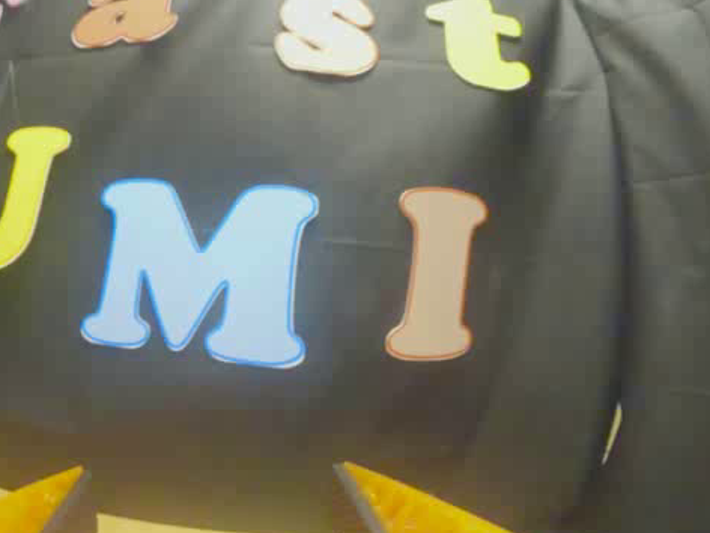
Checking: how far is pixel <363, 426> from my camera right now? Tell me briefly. About 73.3 centimeters from the camera.
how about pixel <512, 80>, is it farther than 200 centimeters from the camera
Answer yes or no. no
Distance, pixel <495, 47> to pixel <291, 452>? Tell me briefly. That's roughly 92.6 centimeters.
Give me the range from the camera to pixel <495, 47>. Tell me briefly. It's about 86.3 centimeters away.
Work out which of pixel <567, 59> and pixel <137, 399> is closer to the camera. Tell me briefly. Should be pixel <137, 399>.
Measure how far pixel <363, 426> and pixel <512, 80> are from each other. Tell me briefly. Approximately 75.9 centimeters.
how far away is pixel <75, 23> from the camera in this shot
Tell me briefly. It's 72.4 centimeters away.
